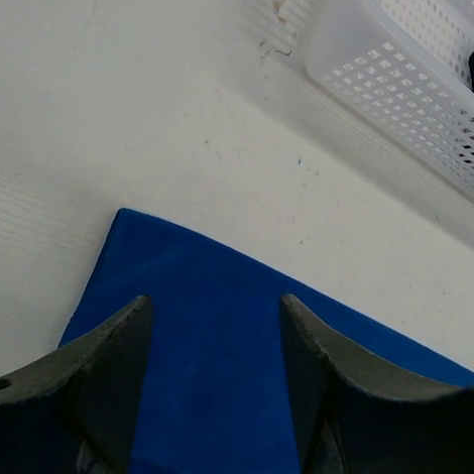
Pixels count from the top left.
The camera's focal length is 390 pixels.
lateral gap to the blue cloth near x=215, y=410 ... left 0.006 metres
the blue cloth near x=215, y=410 camera depth ... 0.246 metres
